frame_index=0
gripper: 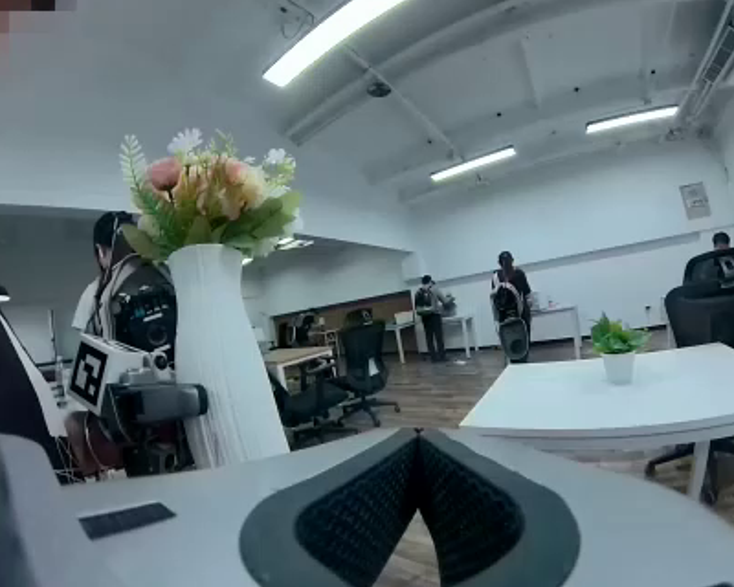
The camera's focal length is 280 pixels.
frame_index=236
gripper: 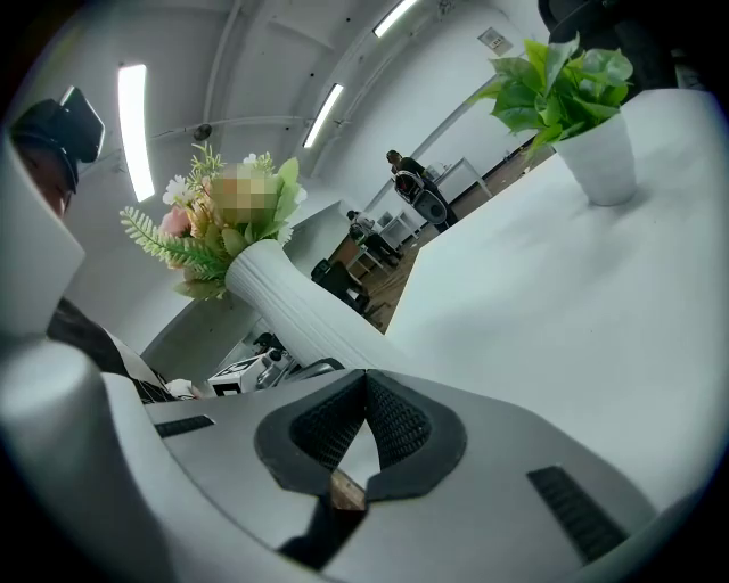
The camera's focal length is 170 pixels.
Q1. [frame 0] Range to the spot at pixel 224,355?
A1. The spot at pixel 224,355 sits about 23.7 centimeters away.

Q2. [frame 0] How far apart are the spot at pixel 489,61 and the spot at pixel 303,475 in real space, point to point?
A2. The distance is about 380.8 centimeters.

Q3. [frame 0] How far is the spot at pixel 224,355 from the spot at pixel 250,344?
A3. Best guess: 2.8 centimeters.

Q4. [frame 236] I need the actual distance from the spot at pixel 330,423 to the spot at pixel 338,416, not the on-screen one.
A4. Around 0.6 centimeters, point to point.

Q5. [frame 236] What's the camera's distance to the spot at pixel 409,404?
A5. The camera is 6.5 centimeters from the spot at pixel 409,404.

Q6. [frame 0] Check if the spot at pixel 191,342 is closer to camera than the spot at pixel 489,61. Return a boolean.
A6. True

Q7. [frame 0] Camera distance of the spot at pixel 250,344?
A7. The spot at pixel 250,344 sits about 25.9 centimeters away.

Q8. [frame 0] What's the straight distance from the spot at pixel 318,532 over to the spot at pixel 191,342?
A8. 22.9 centimeters

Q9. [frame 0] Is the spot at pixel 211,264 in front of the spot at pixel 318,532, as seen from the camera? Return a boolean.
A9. False

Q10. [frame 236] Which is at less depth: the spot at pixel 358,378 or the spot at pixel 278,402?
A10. Should be the spot at pixel 278,402.

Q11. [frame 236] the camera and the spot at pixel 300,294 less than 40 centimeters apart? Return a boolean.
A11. True

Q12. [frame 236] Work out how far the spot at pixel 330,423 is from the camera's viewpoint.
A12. Looks like 6.9 centimeters.

